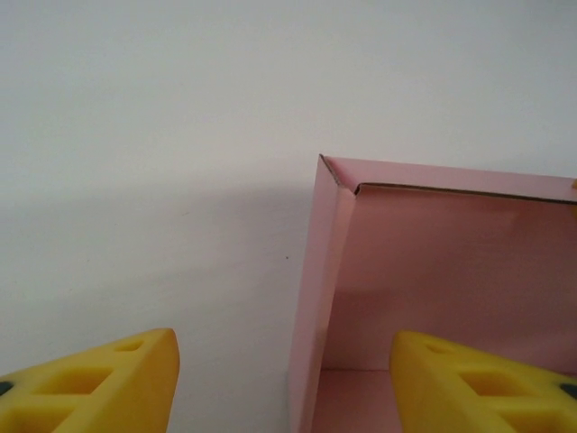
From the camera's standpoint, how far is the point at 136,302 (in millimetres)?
169

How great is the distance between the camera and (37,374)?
0.219ft

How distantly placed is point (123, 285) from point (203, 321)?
0.04 m

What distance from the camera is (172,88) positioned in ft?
0.86

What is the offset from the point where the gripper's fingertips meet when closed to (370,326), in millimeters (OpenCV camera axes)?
(34, 12, 57)

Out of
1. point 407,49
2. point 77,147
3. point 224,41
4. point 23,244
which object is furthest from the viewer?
point 407,49

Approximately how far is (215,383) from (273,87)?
0.22 meters

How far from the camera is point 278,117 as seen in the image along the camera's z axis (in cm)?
26.0

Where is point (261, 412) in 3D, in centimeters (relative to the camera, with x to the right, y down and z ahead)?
(-1.0, 8.4, 15.0)

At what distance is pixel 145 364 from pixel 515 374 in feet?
0.24

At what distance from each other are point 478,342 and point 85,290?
7.25 inches

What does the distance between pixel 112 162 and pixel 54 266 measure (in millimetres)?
72

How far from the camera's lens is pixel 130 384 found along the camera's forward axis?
0.215ft

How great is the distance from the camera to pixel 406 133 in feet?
0.89

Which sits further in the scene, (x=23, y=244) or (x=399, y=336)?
(x=23, y=244)

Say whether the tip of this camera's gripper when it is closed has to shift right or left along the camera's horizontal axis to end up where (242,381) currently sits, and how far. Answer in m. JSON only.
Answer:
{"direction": "left", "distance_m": 0.021}

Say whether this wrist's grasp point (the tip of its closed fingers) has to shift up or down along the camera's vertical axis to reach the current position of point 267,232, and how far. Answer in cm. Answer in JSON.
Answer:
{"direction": "up", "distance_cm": 2.6}

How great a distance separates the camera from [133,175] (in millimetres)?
212

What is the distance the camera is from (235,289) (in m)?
0.18

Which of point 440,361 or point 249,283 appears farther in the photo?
point 249,283

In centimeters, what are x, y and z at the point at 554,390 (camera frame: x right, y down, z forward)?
(4.8, 3.1, 6.2)

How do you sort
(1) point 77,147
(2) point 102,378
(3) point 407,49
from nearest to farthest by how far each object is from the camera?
(2) point 102,378, (1) point 77,147, (3) point 407,49

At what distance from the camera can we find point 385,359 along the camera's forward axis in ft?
0.52

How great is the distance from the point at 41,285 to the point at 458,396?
7.14 inches

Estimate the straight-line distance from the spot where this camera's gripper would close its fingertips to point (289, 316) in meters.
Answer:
0.08

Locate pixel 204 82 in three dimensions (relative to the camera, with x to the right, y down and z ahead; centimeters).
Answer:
(-6.3, -10.3, 27.2)
